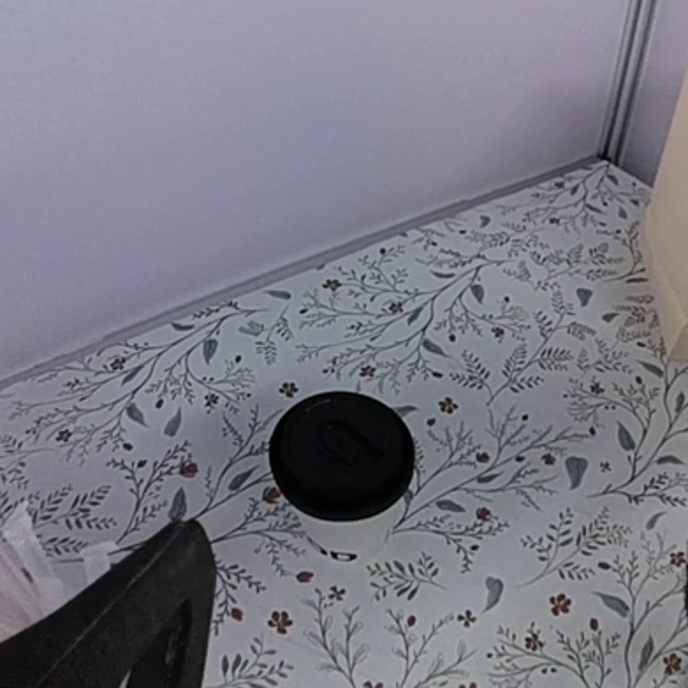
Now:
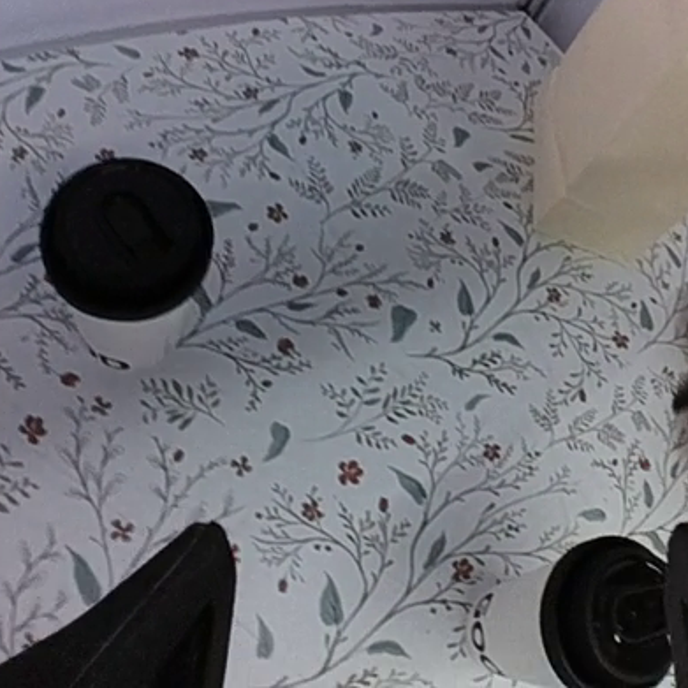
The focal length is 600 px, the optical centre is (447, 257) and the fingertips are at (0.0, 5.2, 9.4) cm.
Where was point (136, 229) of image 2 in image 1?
[350, 447]
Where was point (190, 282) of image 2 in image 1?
[405, 480]
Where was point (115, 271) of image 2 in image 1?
[340, 483]
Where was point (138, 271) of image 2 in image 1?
[359, 479]
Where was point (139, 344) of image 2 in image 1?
[364, 537]
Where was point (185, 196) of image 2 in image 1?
[382, 413]
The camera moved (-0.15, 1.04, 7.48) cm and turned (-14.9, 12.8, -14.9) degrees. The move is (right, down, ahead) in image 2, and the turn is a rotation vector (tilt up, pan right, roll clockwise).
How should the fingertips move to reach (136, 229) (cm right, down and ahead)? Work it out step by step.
Same point in image 1: (350, 447)
Lens distortion: too large to triangulate
Estimated depth ≈ 25.5 cm
Right of the camera ≈ -14.5 cm
Down from the camera ≈ -1.3 cm
Offset = (right, down, depth) − fingertips = (-14.5, -1.3, 25.5) − (0.0, 5.2, 9.4) = (-14.5, -6.5, 16.1) cm
Between the fingers? no
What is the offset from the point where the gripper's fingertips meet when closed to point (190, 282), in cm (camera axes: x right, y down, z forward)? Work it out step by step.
Same point in image 1: (405, 480)
Lens distortion: too large to triangulate
Estimated depth ≈ 26.4 cm
Right of the camera ≈ -12.0 cm
Down from the camera ≈ 1.2 cm
Offset = (right, down, depth) − fingertips = (-12.0, 1.2, 26.4) − (0.0, 5.2, 9.4) = (-12.0, -4.0, 17.0) cm
Between the fingers? no
